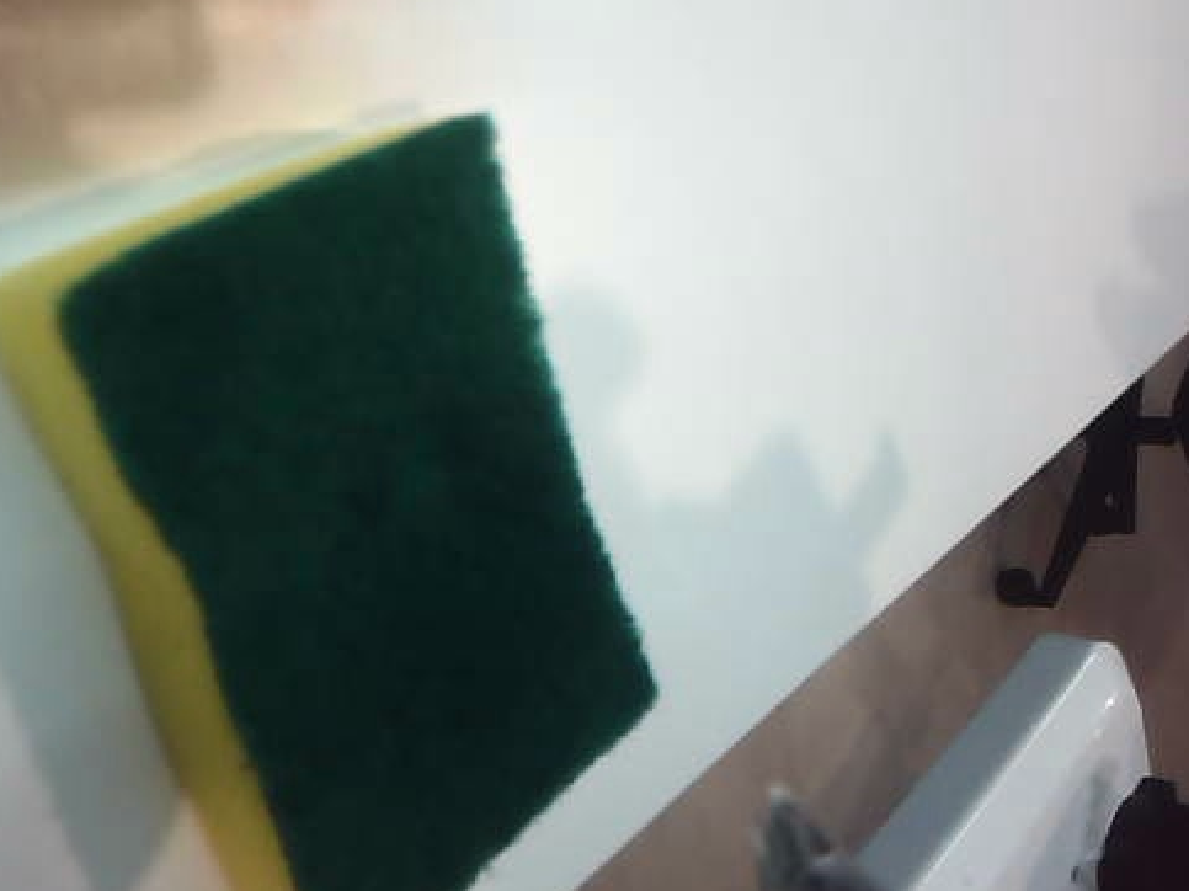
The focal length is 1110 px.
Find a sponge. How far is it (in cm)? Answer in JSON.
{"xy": [281, 382], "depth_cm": 13.8}
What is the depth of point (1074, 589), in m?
2.186
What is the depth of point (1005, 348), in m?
0.333
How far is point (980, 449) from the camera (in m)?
0.326
